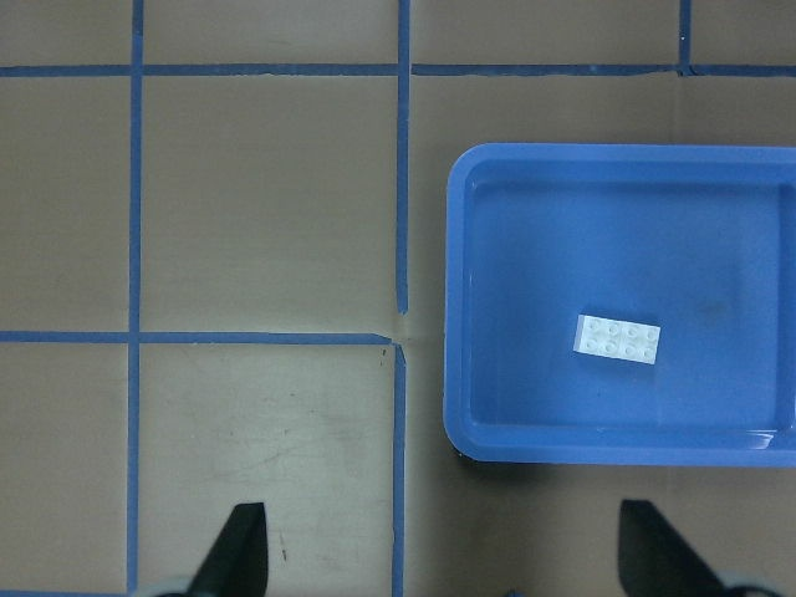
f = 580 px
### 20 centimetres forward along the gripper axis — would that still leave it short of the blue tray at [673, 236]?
Yes

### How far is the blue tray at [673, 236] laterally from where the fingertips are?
Right by 22.3 centimetres

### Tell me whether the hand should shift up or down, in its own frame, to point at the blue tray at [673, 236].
Up

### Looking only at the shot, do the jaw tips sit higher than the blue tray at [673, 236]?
No

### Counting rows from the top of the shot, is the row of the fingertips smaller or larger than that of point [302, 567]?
Smaller

